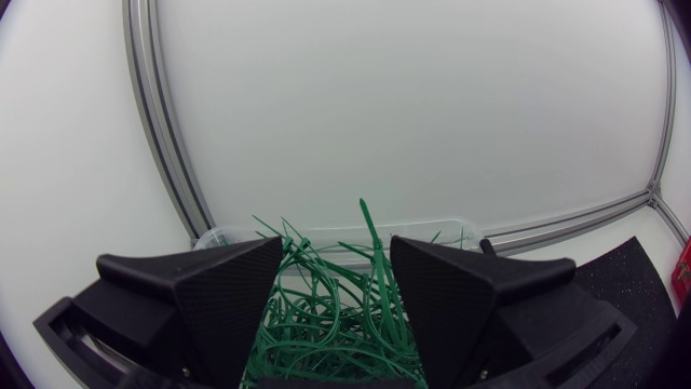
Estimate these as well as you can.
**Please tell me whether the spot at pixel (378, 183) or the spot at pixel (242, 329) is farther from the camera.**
The spot at pixel (378, 183)

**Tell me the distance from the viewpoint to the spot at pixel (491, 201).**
349 mm

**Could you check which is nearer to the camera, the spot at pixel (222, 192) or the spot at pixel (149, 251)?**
The spot at pixel (149, 251)

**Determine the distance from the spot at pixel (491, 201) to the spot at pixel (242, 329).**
408 mm

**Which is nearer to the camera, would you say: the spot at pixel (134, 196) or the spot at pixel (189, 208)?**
The spot at pixel (134, 196)

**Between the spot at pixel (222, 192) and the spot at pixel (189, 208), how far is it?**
63 mm

